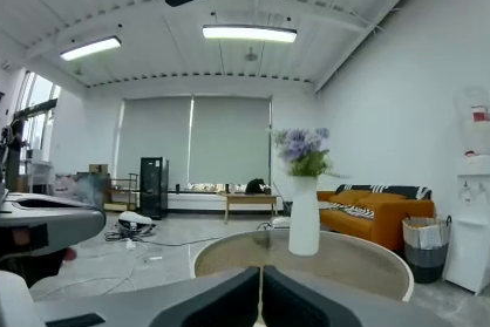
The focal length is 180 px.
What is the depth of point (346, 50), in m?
2.217
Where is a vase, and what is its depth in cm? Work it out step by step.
Location: (305, 210)
Endpoints: (303, 255), (308, 178)
Span in pixels = sqrt((308 - 303)^2 + (255 - 178)^2) = 77 px
True span: about 22.7 cm
Depth = focal length * true span / span in pixels = 180 * 22.7 / 77 = 53.1 cm
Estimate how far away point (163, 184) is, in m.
2.856
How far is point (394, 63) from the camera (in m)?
1.531
